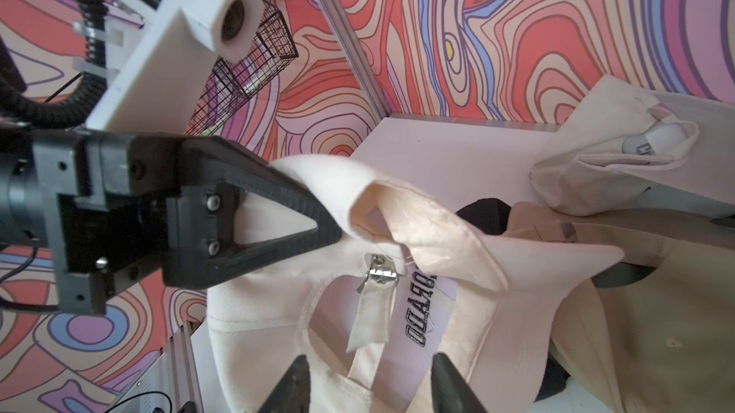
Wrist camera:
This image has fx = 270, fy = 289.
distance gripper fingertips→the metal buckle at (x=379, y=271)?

From the end effector fingertips to the metal buckle at (x=379, y=271) it is 6.3 cm.

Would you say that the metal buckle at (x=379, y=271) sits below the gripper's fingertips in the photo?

No.

